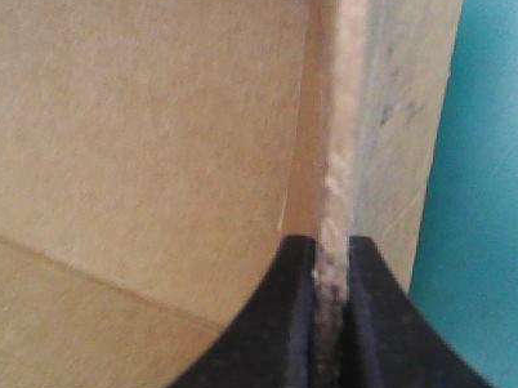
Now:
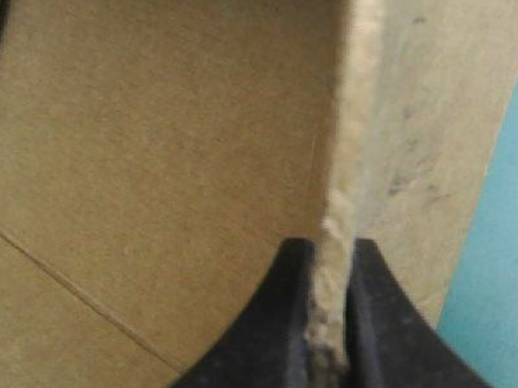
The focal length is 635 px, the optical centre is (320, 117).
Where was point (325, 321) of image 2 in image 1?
moved
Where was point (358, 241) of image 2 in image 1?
moved
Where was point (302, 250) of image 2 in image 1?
on the gripper
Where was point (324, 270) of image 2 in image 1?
moved
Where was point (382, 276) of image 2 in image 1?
on the gripper
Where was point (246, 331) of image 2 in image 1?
on the gripper
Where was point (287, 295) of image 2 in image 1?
on the gripper
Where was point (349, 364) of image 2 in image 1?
on the gripper
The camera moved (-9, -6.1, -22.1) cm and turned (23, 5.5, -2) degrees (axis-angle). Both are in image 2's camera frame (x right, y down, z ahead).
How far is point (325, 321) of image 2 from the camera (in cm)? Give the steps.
Match in image 1: it moved, so can't triangulate
Depth by eye ≈ 9.4 cm
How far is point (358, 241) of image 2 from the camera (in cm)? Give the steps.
Match in image 1: it moved, so can't triangulate
Depth by eye ≈ 11.5 cm
